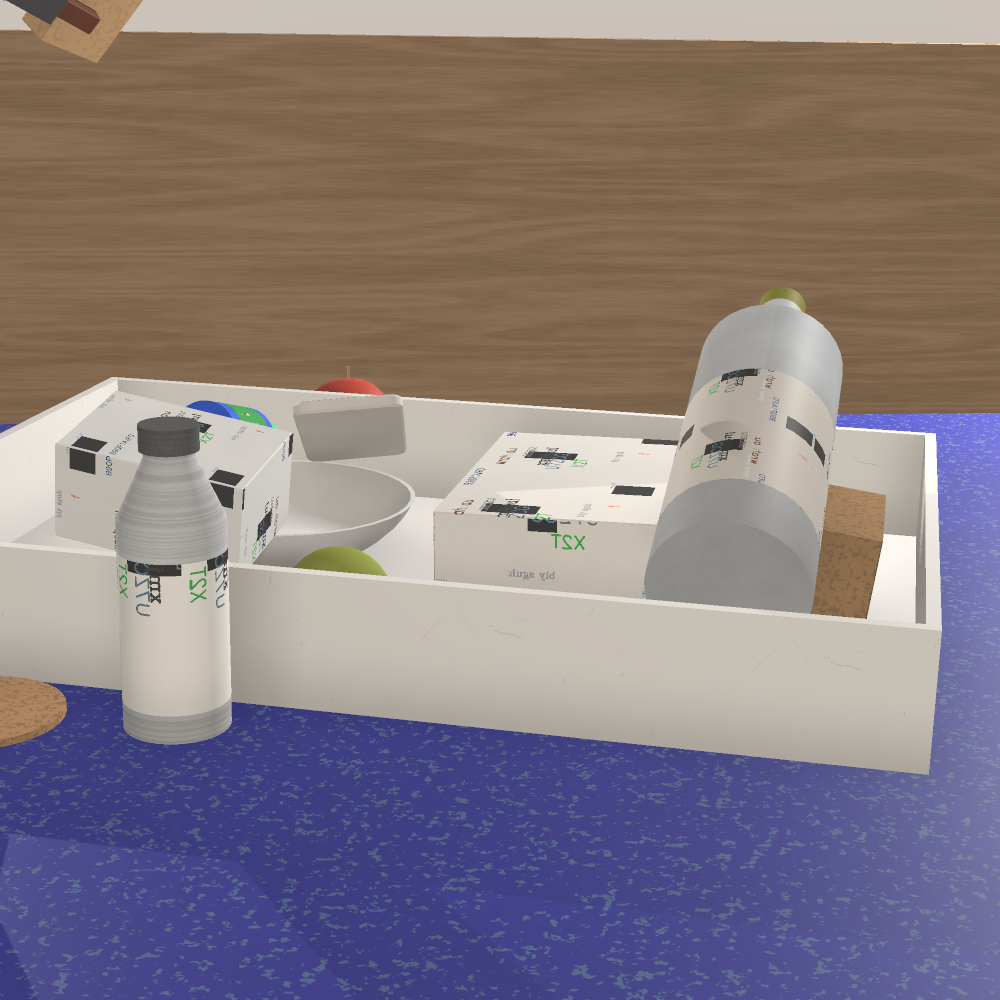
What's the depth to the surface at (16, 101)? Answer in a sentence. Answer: That's 1.614 m.
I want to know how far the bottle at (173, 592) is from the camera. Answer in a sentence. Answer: I'd estimate 0.901 m.
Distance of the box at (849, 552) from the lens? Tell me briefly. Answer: 1.037 m, roughly.
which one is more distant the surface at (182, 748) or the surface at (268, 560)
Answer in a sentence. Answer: The surface at (268, 560) is the farther one.
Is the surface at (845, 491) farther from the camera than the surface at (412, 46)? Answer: No
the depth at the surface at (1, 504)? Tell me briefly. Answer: Maybe 1.206 m.
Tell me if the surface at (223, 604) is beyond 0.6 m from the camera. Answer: Yes
